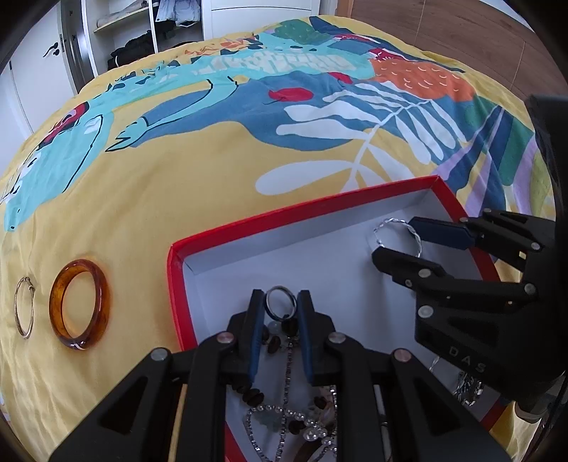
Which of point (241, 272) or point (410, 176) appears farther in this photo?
point (410, 176)

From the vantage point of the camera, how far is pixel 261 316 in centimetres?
10.1

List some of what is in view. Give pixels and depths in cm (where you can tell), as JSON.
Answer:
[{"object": "dark ring", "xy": [281, 303]}, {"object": "red box", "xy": [222, 231], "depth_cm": 10.3}]

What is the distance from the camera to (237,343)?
0.253 ft

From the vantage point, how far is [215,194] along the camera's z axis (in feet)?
0.51

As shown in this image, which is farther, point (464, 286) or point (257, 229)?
point (257, 229)

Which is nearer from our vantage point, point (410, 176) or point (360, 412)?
point (360, 412)

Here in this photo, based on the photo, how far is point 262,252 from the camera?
134 mm

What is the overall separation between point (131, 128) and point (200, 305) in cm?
26.5

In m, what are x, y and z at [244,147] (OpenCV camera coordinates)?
(-0.034, -0.083, 0.184)

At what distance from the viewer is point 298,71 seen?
0.30 metres

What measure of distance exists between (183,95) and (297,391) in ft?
1.23

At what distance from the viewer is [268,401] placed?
0.305ft

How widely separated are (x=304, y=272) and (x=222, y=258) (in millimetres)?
50

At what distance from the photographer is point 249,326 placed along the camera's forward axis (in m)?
0.09

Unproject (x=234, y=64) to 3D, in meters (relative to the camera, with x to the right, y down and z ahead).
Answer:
(-0.099, -0.367, 0.340)

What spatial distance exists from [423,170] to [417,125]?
111mm

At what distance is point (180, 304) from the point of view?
0.09 metres
